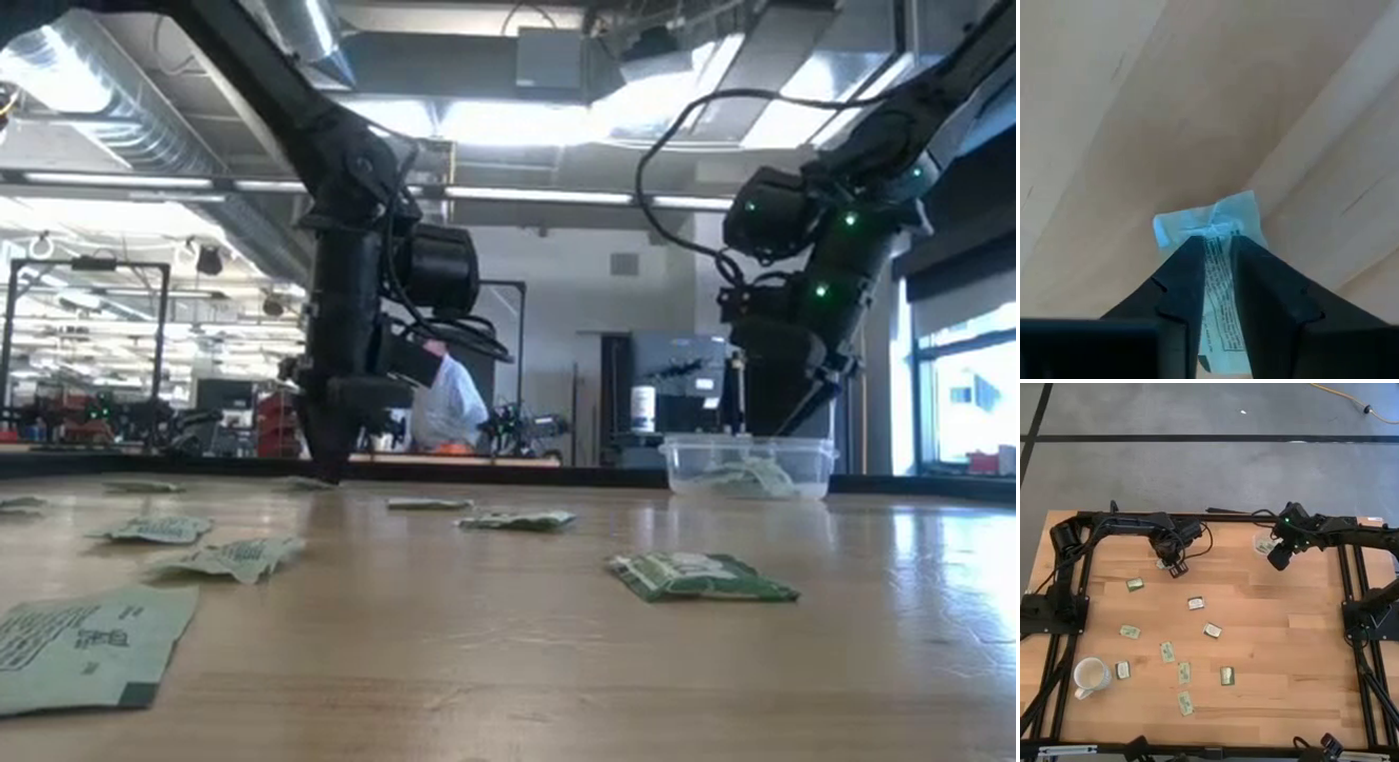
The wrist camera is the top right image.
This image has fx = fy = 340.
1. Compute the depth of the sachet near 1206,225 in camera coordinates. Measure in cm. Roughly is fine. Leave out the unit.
10
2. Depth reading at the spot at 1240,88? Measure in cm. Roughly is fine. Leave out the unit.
9
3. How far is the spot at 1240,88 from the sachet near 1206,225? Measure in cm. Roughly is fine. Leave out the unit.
4
